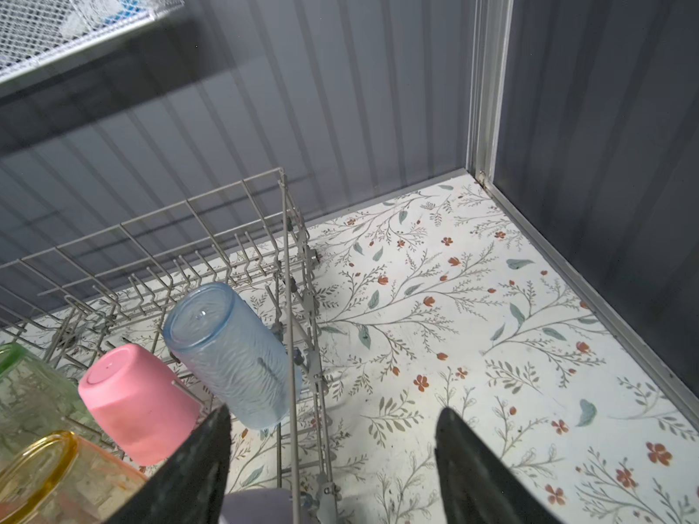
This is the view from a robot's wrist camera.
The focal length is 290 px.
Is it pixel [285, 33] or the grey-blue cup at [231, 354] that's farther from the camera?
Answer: pixel [285, 33]
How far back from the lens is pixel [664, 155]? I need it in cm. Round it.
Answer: 28
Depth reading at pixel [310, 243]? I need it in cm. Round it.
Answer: 54
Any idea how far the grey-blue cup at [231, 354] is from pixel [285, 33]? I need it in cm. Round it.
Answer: 40
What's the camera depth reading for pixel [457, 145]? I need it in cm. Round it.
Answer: 56
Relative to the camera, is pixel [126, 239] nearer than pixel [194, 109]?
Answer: no
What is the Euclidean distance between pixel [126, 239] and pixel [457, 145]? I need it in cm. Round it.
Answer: 67
